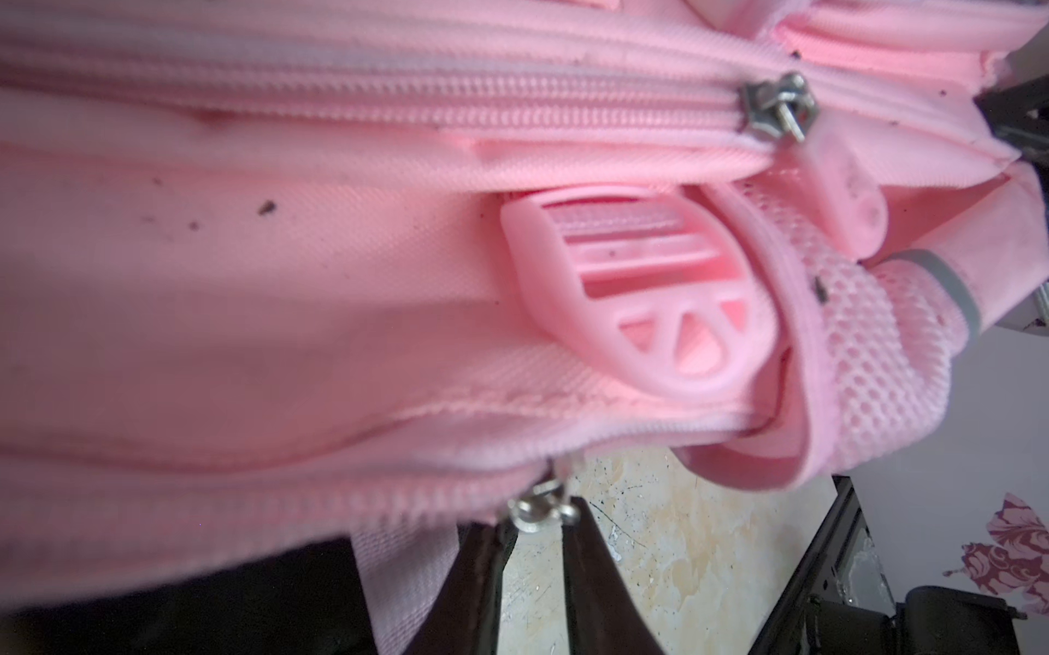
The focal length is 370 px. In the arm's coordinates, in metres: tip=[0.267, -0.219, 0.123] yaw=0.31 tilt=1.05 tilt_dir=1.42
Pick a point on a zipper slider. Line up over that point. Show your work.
Zipper slider: at (781, 107)
Where the gripper would land: (385, 509)
Offset right in the picture ≈ 0.002 m
Offset up in the picture ≈ 0.069 m
Picture right, in the arm's axes = (cos(yaw), sin(yaw)) = (cos(0.31), sin(0.31)) = (0.952, 0.305)
Picture up, in the arm's axes = (-sin(yaw), cos(yaw)) = (-0.305, 0.952)
Move = offset right × picture right + offset up × picture up = 0.002 × (0.952, 0.305) + 0.069 × (-0.305, 0.952) = (-0.019, 0.066) m
Target = tip + move = (0.267, -0.219) + (-0.019, 0.066) = (0.248, -0.153) m
Distance to move = √((-0.019)² + 0.066²) = 0.069 m
Lined up to begin with (within 0.02 m)? 0.069 ≥ 0.02, so no
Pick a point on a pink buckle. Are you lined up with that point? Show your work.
Pink buckle: at (635, 276)
Where the gripper would land: (385, 509)
Offset right in the picture ≈ -0.014 m, after correcting for the viewing angle (in raw pixels, the point is right of the landing spot)
Offset up in the picture ≈ 0.041 m
Picture right, in the arm's axes = (cos(yaw), sin(yaw)) = (cos(0.31), sin(0.31)) = (0.952, 0.305)
Picture up, in the arm's axes = (-sin(yaw), cos(yaw)) = (-0.305, 0.952)
Move = offset right × picture right + offset up × picture up = -0.014 × (0.952, 0.305) + 0.041 × (-0.305, 0.952) = (-0.026, 0.035) m
Target = tip + move = (0.267, -0.219) + (-0.026, 0.035) = (0.241, -0.184) m
Distance to move = √((-0.026)² + 0.035²) = 0.044 m
Lined up (within 0.02 m)? 0.044 ≥ 0.02, so no
